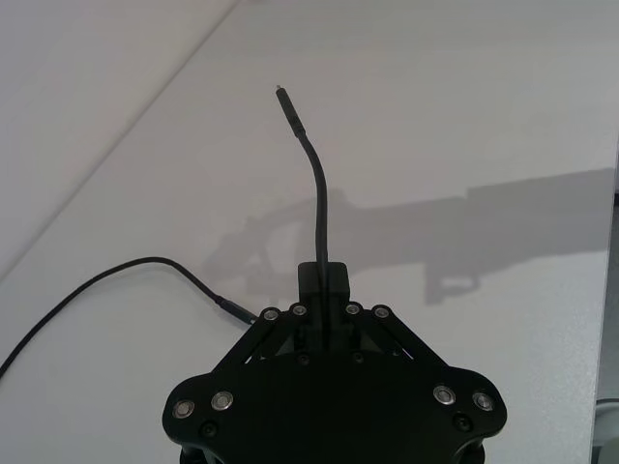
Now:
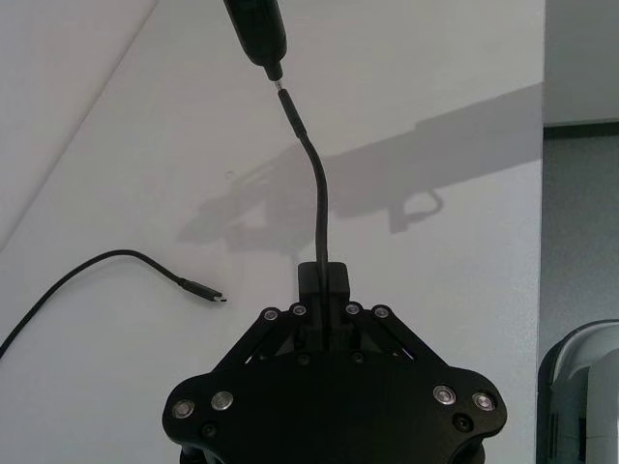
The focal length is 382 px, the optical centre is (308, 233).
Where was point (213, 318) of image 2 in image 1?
hidden
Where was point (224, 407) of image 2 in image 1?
on the gripper
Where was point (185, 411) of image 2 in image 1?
on the gripper
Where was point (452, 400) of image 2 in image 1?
on the gripper
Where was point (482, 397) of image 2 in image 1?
on the gripper
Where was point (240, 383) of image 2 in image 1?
on the gripper
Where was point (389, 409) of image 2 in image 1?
on the gripper
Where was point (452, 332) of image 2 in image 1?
hidden
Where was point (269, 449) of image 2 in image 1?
on the gripper
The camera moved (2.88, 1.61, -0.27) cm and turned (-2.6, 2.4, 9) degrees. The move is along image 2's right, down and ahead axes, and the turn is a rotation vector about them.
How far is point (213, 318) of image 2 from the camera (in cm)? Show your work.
Match in image 1: hidden, so can't triangulate
Estimated depth ~ 25.8 cm
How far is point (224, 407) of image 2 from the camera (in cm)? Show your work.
Match in image 1: it moves with the camera, so can't triangulate
Estimated depth ~ 9.7 cm
